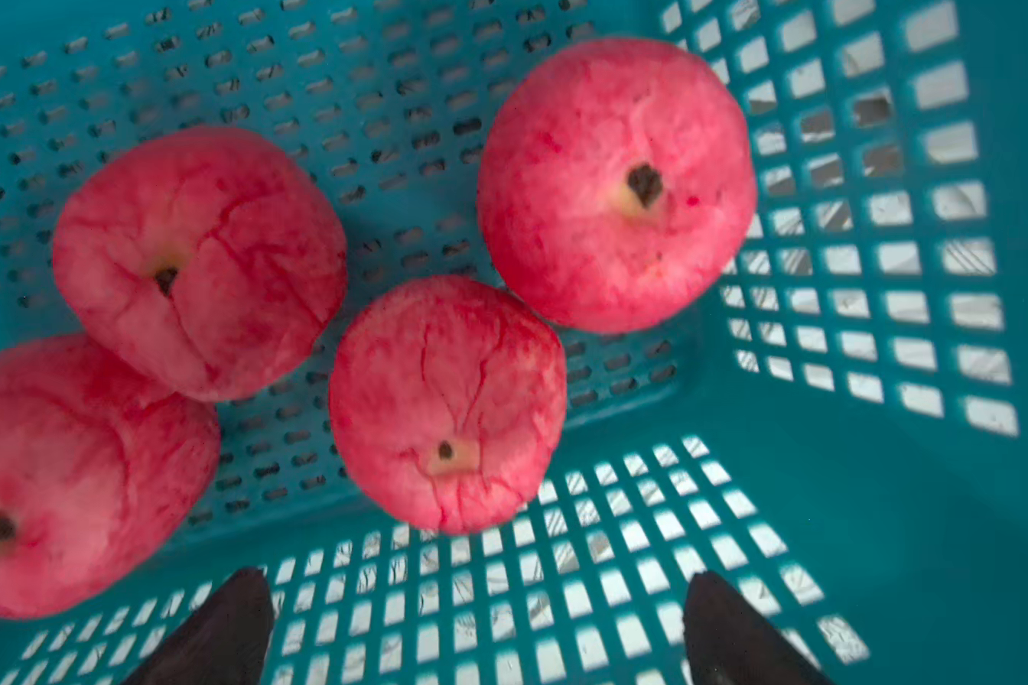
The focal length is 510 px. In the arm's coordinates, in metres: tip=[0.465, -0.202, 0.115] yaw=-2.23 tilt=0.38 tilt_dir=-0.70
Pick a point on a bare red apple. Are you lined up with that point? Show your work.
Bare red apple: pixel (49, 468)
Spot straight below the gripper: (479, 509)
Gap right in the image ≈ -0.105 m
Gap up in the image ≈ 0.011 m
Image right, in the arm's axes = (cos(yaw), sin(yaw)) = (cos(-2.23), sin(-2.23)) = (-0.612, -0.790)
Image up, in the arm's axes = (-sin(yaw), cos(yaw)) = (0.790, -0.612)
Move = gap right × image right + gap up × image up = -0.105 × (-0.612, -0.790) + 0.011 × (0.790, -0.612) = (0.073, 0.076) m
Goal = tip + move = (0.465, -0.202) + (0.073, 0.076) = (0.538, -0.126) m
Length of the move = √(0.073² + 0.076²) = 0.105 m
Lined up (within 0.02 m)? 0.105 ≥ 0.02, so no
